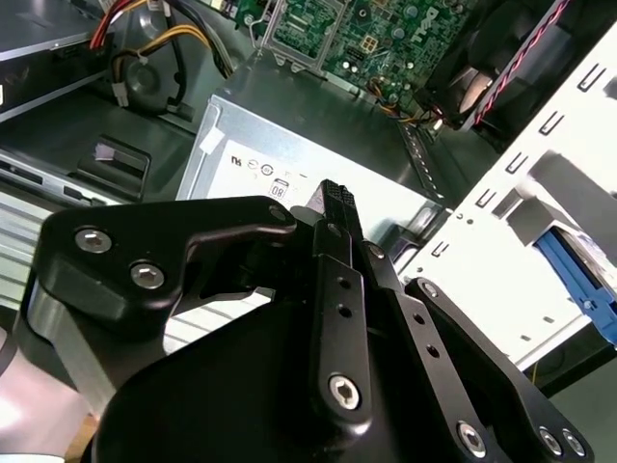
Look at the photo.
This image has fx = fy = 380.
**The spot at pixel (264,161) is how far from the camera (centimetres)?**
Looks like 20.7 centimetres.

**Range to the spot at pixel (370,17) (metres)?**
That's 0.286 metres.

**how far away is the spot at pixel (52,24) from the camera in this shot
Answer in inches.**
10.0 inches.

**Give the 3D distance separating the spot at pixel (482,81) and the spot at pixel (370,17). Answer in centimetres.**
Roughly 11.8 centimetres in a straight line.

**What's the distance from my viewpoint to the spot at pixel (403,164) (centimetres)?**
Its depth is about 24.1 centimetres.

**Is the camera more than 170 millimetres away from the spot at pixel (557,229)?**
yes

